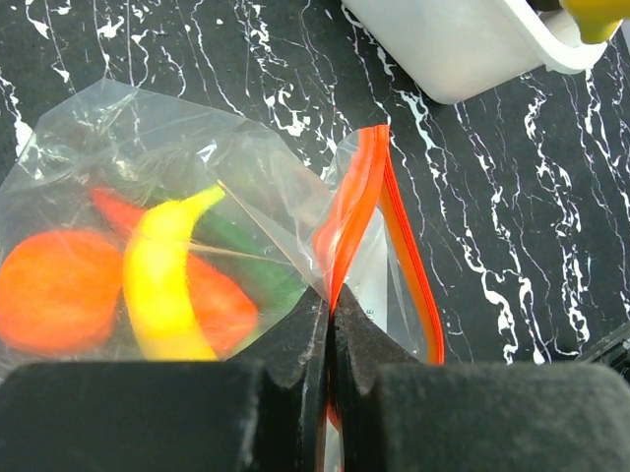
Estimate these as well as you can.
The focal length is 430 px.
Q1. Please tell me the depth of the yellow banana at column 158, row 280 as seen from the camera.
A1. 24.9 centimeters

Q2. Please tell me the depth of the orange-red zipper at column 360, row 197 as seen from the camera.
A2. 13.3 centimeters

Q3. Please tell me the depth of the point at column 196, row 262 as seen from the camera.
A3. 26.6 centimeters

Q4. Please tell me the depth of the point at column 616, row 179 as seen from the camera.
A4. 52.0 centimeters

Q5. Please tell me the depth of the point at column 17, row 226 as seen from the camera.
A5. 27.5 centimeters

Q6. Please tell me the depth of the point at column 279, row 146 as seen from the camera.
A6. 34.9 centimeters

